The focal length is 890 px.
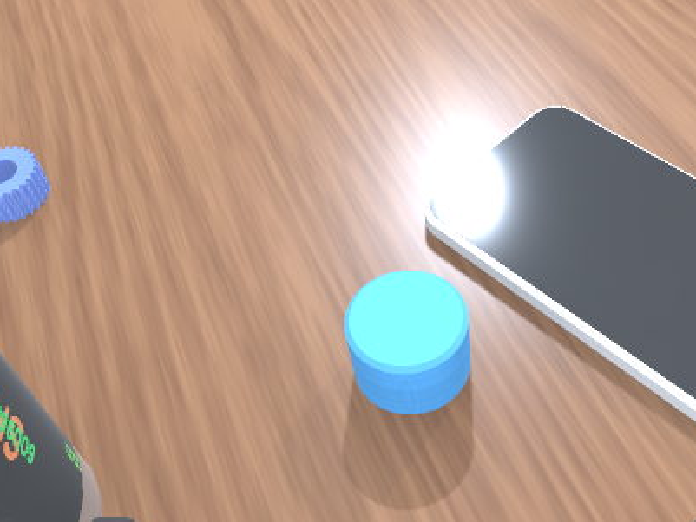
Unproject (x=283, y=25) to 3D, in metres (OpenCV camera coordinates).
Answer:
(-0.027, -0.101, 0.379)

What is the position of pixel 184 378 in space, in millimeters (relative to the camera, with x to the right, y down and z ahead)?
(-49, 35, 275)

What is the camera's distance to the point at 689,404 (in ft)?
0.785

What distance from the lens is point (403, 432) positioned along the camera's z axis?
0.832 ft

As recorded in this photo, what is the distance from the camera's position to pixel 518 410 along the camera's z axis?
0.253 metres

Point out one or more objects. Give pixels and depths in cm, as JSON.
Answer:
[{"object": "cylinder", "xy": [408, 340], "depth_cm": 24.2}, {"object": "gear", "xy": [9, 195], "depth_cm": 31.7}]

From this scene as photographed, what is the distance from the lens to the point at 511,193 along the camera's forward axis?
0.293 meters

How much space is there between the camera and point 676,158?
0.996ft

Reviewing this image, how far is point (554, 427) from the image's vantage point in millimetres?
248

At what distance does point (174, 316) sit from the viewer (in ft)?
0.952

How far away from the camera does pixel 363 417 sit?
25.9 centimetres
